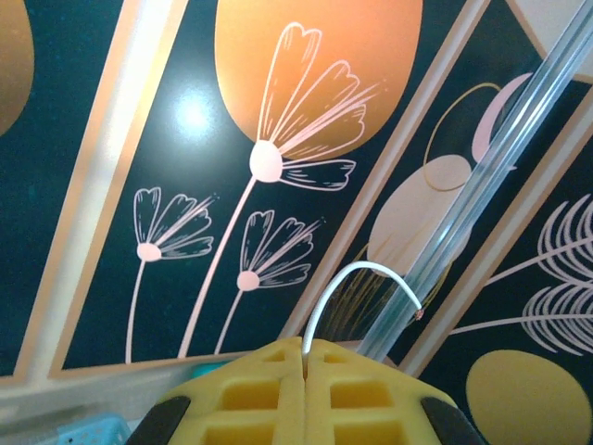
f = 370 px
In this picture, how far from the camera is the spot at pixel (254, 214)? Reply in plain English.
442 mm from the camera.
Less than 700 mm from the camera: is that where the spot at pixel (384, 152) is? (Y/N)
Y
Which has the larger depth value, the spot at pixel (213, 298) or the spot at pixel (570, 282)? Reply in plain English.
It's the spot at pixel (570, 282).
Find the depth of the spot at pixel (75, 379). Reply in plain English.
That's 422 mm.
the depth at the spot at pixel (479, 431)? Reply in plain English.
Approximately 633 mm.
